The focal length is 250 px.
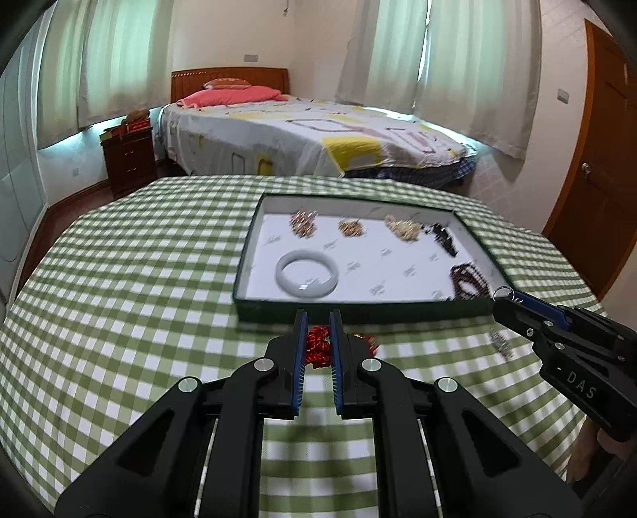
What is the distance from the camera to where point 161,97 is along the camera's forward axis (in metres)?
1.47

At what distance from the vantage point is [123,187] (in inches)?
57.95

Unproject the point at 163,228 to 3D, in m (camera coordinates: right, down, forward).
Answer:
(-0.236, -0.044, 0.319)

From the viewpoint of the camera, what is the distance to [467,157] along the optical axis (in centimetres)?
128.3

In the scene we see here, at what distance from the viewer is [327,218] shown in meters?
0.37

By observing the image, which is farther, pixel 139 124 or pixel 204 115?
pixel 139 124

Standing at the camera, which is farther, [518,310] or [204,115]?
[204,115]

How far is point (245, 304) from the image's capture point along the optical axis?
7.74 inches

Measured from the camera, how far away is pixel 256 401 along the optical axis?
63 mm

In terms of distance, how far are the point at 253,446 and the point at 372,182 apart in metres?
0.58

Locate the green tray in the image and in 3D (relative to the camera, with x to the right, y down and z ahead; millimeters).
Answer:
[358,309], at (34, 45, 208)

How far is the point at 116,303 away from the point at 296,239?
245mm

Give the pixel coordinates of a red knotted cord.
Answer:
(318, 346)

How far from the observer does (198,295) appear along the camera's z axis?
233 mm

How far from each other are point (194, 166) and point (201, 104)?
0.77m

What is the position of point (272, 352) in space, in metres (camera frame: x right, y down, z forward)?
(-0.018, 0.037, 0.089)

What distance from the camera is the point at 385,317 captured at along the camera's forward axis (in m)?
0.22

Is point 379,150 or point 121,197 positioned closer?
point 379,150

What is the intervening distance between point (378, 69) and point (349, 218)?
1.87 metres
